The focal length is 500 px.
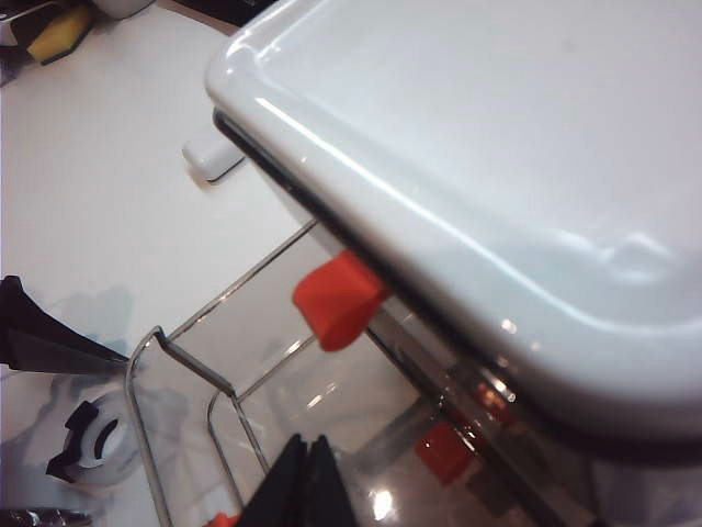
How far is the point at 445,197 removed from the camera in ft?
0.220

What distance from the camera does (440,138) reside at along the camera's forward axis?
75mm

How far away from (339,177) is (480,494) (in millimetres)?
156

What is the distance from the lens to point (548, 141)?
0.067 metres

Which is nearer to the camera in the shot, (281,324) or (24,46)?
(281,324)

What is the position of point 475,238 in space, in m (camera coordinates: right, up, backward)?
(0.014, 0.003, -0.061)

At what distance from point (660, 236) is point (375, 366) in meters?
0.195

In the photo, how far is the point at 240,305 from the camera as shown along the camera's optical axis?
0.976 ft

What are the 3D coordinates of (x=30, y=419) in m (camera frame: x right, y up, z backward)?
(-0.201, -0.097, -0.307)

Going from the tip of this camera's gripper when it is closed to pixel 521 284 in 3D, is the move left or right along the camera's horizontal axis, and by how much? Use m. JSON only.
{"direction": "right", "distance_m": 0.027}

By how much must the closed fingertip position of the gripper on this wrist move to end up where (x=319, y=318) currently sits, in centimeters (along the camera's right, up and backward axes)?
(0.1, 2.6, -0.5)

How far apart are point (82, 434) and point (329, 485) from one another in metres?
0.237

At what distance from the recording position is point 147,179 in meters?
0.433

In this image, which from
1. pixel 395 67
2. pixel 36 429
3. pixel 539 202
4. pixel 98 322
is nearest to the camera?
pixel 539 202

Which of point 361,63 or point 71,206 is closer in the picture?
point 361,63

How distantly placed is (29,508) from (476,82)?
28.8 cm

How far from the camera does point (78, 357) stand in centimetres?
28.0

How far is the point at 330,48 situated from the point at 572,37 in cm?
4.9

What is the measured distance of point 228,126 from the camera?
0.116 meters

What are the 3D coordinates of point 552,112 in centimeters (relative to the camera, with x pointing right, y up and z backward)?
(2.7, 2.1, -7.0)

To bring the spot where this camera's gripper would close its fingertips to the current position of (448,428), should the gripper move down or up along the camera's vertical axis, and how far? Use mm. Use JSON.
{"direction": "down", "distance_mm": 25}

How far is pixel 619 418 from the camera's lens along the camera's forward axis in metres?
0.047

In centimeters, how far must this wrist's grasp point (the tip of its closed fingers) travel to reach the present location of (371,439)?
13.0

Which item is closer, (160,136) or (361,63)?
(361,63)

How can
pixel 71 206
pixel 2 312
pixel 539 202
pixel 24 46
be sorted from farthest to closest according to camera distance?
1. pixel 24 46
2. pixel 71 206
3. pixel 2 312
4. pixel 539 202

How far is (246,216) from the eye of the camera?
348mm

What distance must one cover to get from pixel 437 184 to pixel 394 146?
0.012 meters
